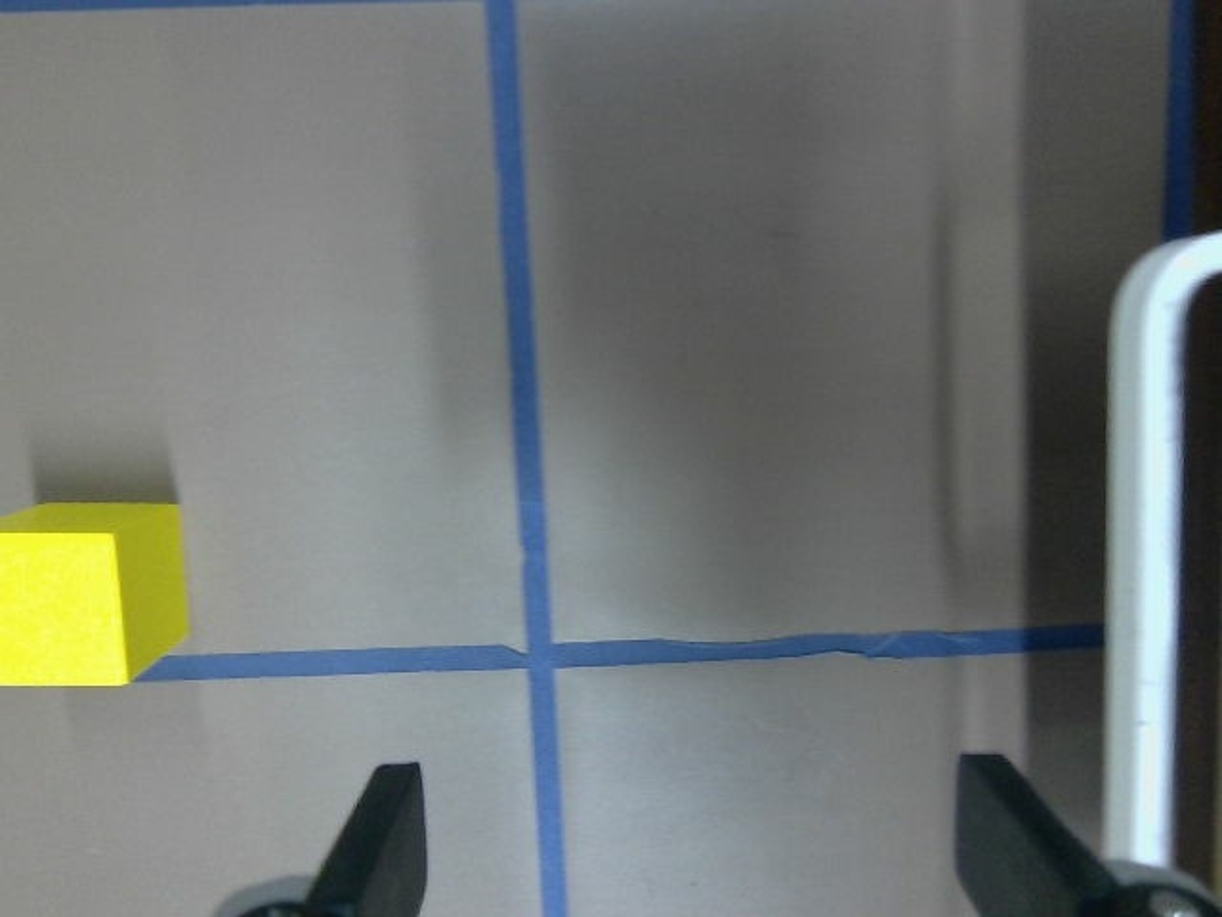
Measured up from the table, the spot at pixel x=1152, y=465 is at 15.6cm.
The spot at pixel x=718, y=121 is 0.0cm above the table.
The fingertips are 17.7cm off the table.
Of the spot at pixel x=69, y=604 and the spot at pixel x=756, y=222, the spot at pixel x=69, y=604 is higher.
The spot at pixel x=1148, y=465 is 15.6cm above the table.
